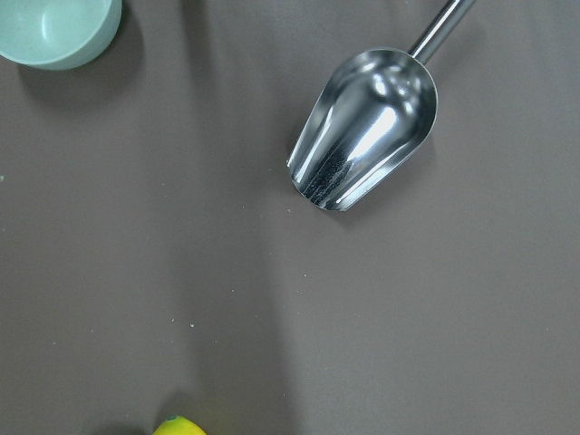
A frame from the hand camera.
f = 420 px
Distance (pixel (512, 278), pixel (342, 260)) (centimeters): 15.0
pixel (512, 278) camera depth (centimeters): 37.0
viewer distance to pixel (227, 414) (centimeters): 38.9
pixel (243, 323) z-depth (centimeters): 39.2
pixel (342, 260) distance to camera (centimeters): 38.6
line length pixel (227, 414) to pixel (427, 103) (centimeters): 33.1
